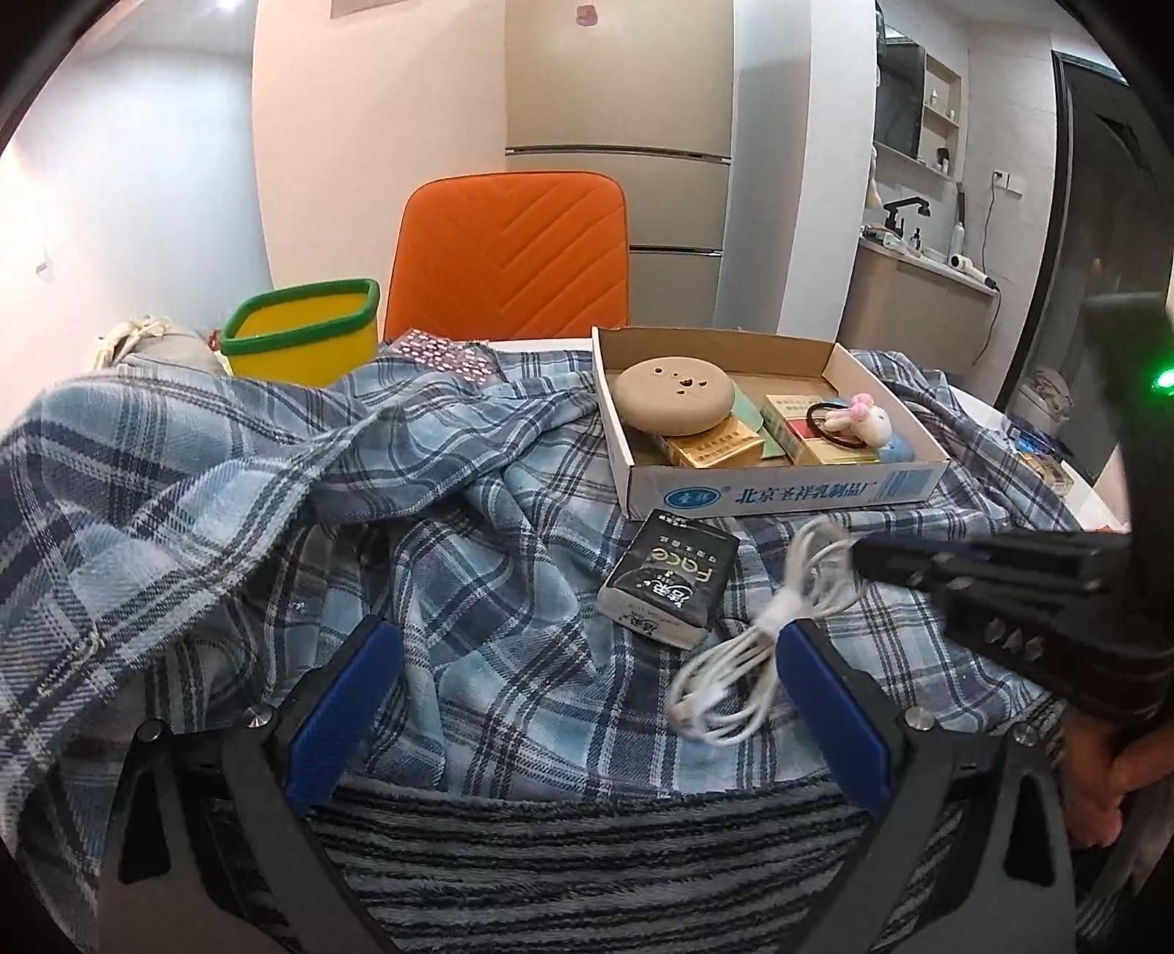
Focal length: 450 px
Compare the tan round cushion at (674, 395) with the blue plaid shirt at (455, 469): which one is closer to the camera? The blue plaid shirt, it seems.
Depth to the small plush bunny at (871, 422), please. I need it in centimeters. I'd say 25.7 cm.
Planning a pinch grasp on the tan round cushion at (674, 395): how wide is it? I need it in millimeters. Something like 78 mm.
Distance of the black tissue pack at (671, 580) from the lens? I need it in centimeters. 18.4 cm or so.
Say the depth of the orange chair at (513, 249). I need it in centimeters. That's 57.0 cm.
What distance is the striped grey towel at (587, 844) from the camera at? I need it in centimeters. It's roughly 10.4 cm from the lens.
